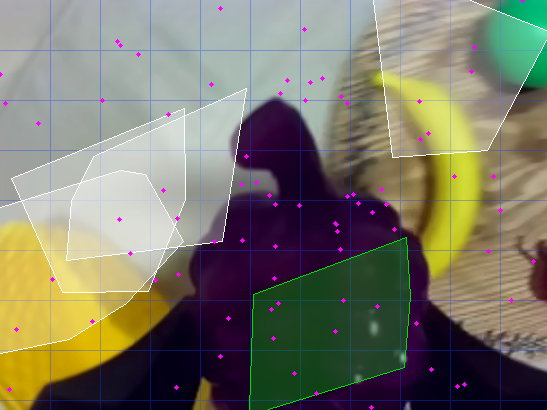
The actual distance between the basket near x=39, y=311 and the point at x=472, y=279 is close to 0.423 metres.
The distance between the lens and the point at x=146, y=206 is 0.368 metres.
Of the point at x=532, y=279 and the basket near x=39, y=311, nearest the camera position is the point at x=532, y=279.
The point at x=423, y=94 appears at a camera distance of 0.273 metres.
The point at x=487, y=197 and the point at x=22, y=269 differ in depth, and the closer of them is the point at x=487, y=197.
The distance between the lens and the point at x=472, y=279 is 0.303 metres.
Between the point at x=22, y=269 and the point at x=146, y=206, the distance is 0.144 metres.
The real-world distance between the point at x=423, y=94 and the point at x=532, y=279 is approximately 0.174 metres.
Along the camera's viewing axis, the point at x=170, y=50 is 0.345 metres out.
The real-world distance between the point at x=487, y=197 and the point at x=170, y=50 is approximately 0.290 metres.
